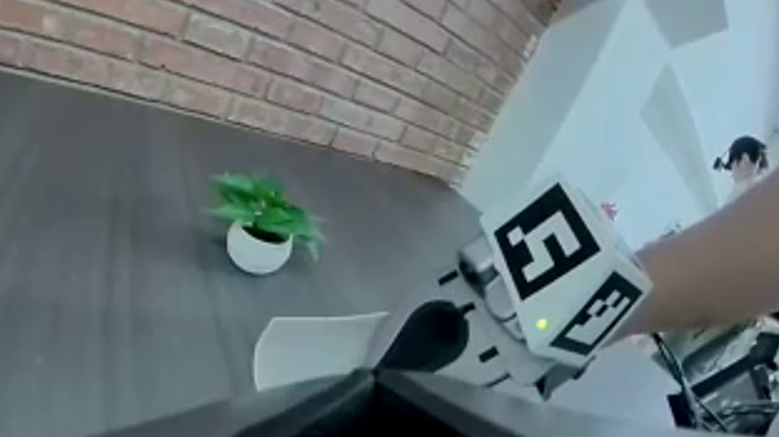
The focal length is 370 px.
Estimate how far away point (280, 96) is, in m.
0.74
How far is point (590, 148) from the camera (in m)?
1.04
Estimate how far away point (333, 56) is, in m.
0.75
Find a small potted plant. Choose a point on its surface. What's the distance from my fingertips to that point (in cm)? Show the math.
Where the fingertips would meet: at (390, 358), depth ≈ 11.0 cm
Small potted plant: at (268, 223), depth ≈ 33.3 cm
Forward = object depth - fingertip depth = 33.3 - 11.0 = 22.3 cm
Right of the fingertips ≈ -9.5 cm
Down from the fingertips ≈ -1.9 cm
Distance = √(forward² + right² + down²) = √(22.3² + (-9.5)² + (-1.9)²) = 24.3 cm
